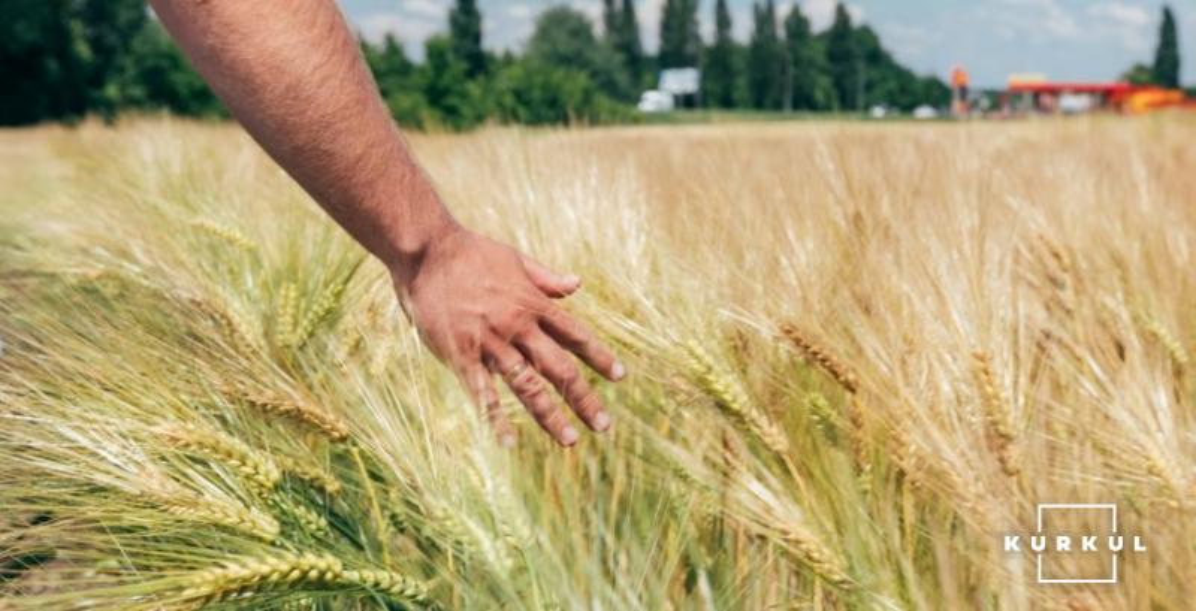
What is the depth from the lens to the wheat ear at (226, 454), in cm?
102.8
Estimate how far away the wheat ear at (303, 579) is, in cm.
94.2
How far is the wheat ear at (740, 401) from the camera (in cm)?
121.5
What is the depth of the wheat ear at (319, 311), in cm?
151.1
